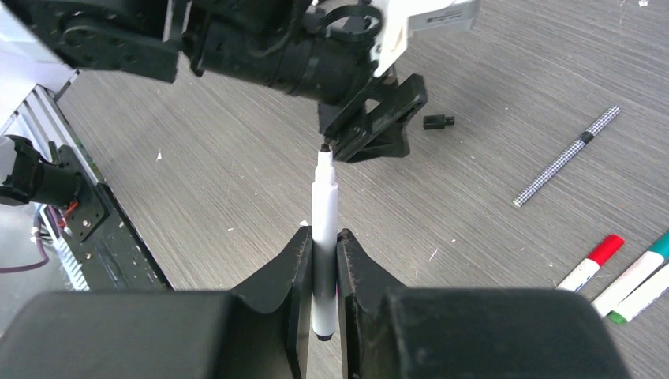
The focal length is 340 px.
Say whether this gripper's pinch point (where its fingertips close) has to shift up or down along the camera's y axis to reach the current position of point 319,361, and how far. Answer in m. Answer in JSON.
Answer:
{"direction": "down", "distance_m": 0.162}

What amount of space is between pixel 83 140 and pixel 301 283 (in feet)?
2.270

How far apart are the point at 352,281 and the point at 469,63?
38.0 centimetres

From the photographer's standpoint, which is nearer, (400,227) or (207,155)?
(400,227)

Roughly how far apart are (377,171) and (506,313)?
1.206 ft

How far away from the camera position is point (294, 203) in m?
0.425

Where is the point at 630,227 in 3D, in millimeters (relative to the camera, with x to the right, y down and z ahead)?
(266, 30, 298)

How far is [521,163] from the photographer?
34.3 centimetres

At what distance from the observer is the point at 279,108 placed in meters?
0.469

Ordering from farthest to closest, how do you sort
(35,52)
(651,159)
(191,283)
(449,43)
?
(191,283) → (449,43) → (651,159) → (35,52)

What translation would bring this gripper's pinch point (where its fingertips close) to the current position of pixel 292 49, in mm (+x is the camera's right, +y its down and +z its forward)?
(-21, -111, 69)

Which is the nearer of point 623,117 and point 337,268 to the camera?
point 337,268

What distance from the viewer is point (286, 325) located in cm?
6.4

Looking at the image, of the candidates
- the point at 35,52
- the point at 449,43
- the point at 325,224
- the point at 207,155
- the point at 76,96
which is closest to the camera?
the point at 325,224

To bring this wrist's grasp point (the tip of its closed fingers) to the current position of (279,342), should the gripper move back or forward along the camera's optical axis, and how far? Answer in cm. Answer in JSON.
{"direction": "back", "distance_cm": 9.1}

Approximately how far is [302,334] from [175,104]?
1.781ft

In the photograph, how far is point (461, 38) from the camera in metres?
0.400

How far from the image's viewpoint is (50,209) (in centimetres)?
58.5

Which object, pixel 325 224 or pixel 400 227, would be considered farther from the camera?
pixel 400 227

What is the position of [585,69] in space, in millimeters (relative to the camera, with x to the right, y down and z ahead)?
(260, -127, 344)

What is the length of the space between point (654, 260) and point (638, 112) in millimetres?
139

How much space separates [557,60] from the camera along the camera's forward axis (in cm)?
35.5

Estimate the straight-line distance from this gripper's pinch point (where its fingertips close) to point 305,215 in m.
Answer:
0.267

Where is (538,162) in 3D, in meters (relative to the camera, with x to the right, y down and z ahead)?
(0.208, -0.031, 0.338)

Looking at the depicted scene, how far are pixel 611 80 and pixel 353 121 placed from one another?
272 millimetres

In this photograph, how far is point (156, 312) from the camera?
33 millimetres

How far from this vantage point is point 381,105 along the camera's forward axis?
0.255m
